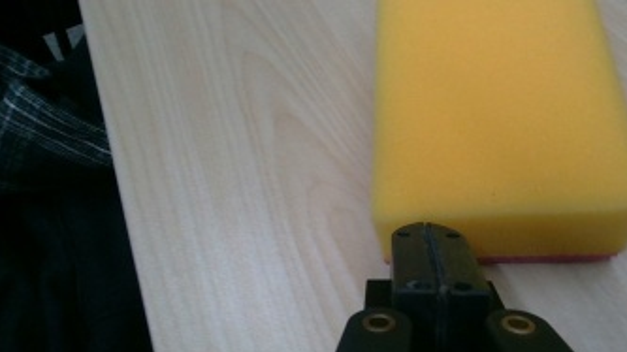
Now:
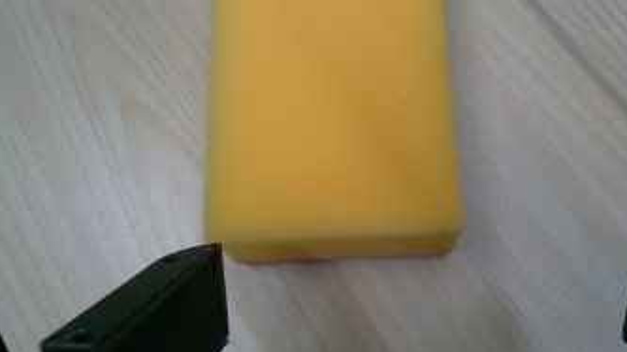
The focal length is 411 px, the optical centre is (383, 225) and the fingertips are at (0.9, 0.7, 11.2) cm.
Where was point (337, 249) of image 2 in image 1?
[505, 240]
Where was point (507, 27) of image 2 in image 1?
out of view
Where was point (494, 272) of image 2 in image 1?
out of view
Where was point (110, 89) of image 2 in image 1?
[268, 105]
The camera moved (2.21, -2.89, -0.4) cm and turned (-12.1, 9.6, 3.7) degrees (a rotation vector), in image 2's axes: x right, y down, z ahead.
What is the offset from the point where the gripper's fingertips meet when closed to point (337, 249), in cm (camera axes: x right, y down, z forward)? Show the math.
Same point in image 1: (505, 240)
Lens distortion: small
Corrected for the turn = (505, 240) rotated by (12.1, -9.6, -3.7) degrees = (432, 148)
Parallax in y = 148 - 249 = -101 px
Pixels from centre = 148 - 225 = -77 px
Depth = (focal length * move down - pixels from centre * move ahead) / parallax = (411 * (-2.89) - (-77) * (-0.4)) / (-101) = (-1187.79 - 30.8) / (-101) = -1218.59 / (-101) = 12.1 cm
Right of the camera = (x - centre x) * depth / focal length = (337 - 383) * 12.1 / 411 = -1.4 cm
Down from the camera = (y - centre y) * depth / focal length = (249 - 225) * 12.1 / 411 = 0.7 cm
Offset = (right, down, depth) - fingertips = (-1.4, 0.7, 12.1) - (0.9, 0.7, 11.2) = (-2.3, 0.0, 0.9) cm
If I closed now, would that point be between the fingertips? maybe
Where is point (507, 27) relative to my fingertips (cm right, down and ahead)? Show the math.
Same point in image 1: out of view, so can't triangulate
Estimated depth ≈ 15.2 cm
Right of the camera = (x - centre x) * depth / focal length = (507 - 383) * 15.2 / 411 = 4.6 cm
Down from the camera = (y - centre y) * depth / focal length = (27 - 225) * 15.2 / 411 = -7.3 cm
Offset = (right, down, depth) - fingertips = (4.6, -7.3, 15.2) - (0.9, 0.7, 11.2) = (3.7, -8.0, 4.0) cm
If I closed now, would that point be between the fingertips? no
